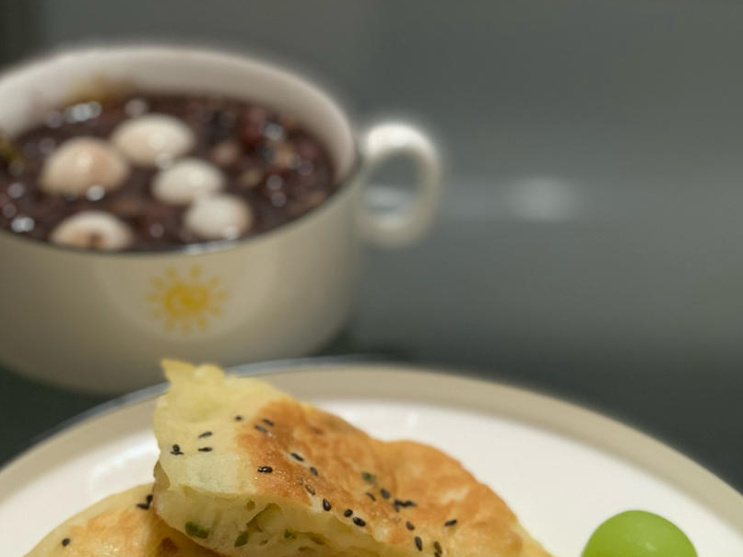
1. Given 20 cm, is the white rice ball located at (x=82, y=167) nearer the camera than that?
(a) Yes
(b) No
b
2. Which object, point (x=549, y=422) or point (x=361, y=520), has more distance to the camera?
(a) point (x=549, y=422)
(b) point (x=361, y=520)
a
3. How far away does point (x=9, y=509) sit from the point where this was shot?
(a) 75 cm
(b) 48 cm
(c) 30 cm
b
